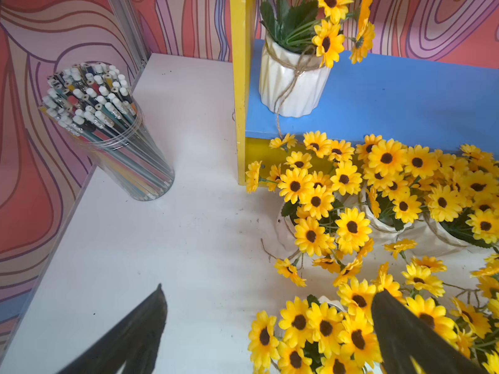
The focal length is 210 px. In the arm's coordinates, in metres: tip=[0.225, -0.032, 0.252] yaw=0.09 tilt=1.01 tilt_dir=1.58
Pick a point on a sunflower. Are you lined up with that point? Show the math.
Sunflower: pixel (263, 340)
Where the gripper would land if lowered straight down: (246, 312)
Gap right in the image ≈ 0.010 m
Gap up in the image ≈ -0.022 m
Image right, in the arm's axes = (cos(yaw), sin(yaw)) = (cos(0.09), sin(0.09)) = (0.996, 0.090)
Image up, in the arm's axes = (-sin(yaw), cos(yaw)) = (-0.090, 0.996)
Move = gap right * image right + gap up * image up = 0.010 * (0.996, 0.090) + (-0.022) * (-0.090, 0.996) = (0.012, -0.021) m
Goal = tip + move = (0.225, -0.032) + (0.012, -0.021) = (0.237, -0.053) m
Distance to move = sqrt(0.012^2 + (-0.021)^2) = 0.024 m
Lined up (within 0.02 m)? 0.024 >= 0.02, so no
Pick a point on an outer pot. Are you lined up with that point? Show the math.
Outer pot: pixel (298, 105)
Where the gripper would land if lowered straight down: (246, 312)
Gap right in the image ≈ 0.049 m
Gap up in the image ≈ 0.216 m
Image right, in the arm's axes = (cos(yaw), sin(yaw)) = (cos(0.09), sin(0.09)) = (0.996, 0.090)
Image up, in the arm's axes = (-sin(yaw), cos(yaw)) = (-0.090, 0.996)
Move = gap right * image right + gap up * image up = 0.049 * (0.996, 0.090) + 0.216 * (-0.090, 0.996) = (0.029, 0.220) m
Goal = tip + move = (0.225, -0.032) + (0.029, 0.220) = (0.254, 0.188) m
Distance to move = sqrt(0.029^2 + 0.220^2) = 0.222 m
Lined up (within 0.02 m)? 0.222 >= 0.02, so no
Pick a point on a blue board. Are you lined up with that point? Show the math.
Blue board: pixel (439, 105)
Where the gripper would land if lowered straight down: (246, 312)
Gap right in the image ≈ 0.284 m
Gap up in the image ≈ 0.263 m
Image right, in the arm's axes = (cos(yaw), sin(yaw)) = (cos(0.09), sin(0.09)) = (0.996, 0.090)
Image up, in the arm's axes = (-sin(yaw), cos(yaw)) = (-0.090, 0.996)
Move = gap right * image right + gap up * image up = 0.284 * (0.996, 0.090) + 0.263 * (-0.090, 0.996) = (0.259, 0.288) m
Goal = tip + move = (0.225, -0.032) + (0.259, 0.288) = (0.484, 0.256) m
Distance to move = sqrt(0.259^2 + 0.288^2) = 0.387 m
Lined up (within 0.02 m)? 0.387 >= 0.02, so no
